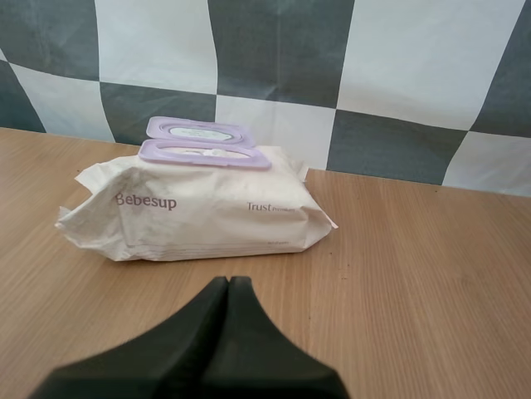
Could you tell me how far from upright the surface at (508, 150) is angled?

9 degrees

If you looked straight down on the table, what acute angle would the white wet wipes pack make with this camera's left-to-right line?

9 degrees

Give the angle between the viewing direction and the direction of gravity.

55 degrees

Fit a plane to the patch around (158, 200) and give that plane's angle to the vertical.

21 degrees

